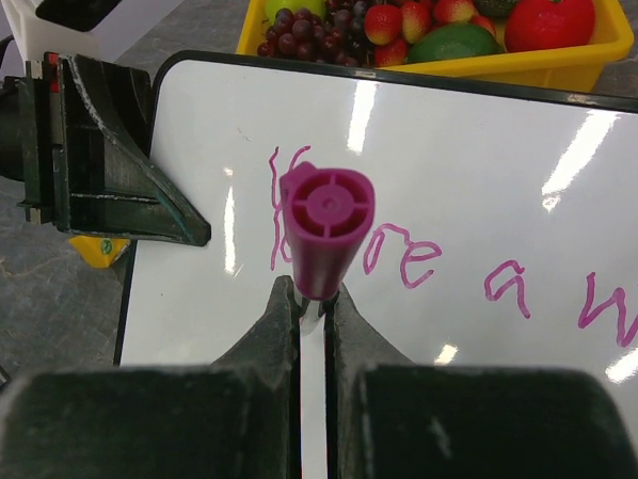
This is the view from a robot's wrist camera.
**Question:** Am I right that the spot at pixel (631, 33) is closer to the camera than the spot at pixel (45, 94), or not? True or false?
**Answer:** false

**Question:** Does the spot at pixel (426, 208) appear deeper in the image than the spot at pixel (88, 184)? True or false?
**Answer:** false

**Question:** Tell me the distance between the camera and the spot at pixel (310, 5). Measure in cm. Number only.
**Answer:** 48.5

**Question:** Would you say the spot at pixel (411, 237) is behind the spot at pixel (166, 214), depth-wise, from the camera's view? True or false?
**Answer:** false

